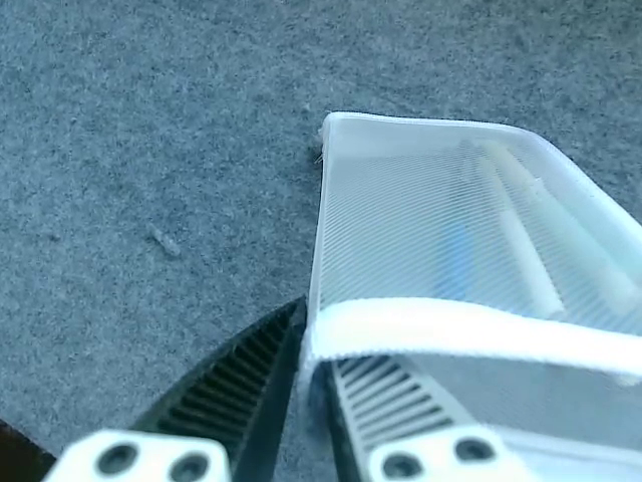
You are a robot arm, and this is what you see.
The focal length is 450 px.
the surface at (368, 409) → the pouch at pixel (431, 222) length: 17.8 cm
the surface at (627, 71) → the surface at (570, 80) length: 3.3 cm
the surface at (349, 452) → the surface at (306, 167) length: 22.2 cm
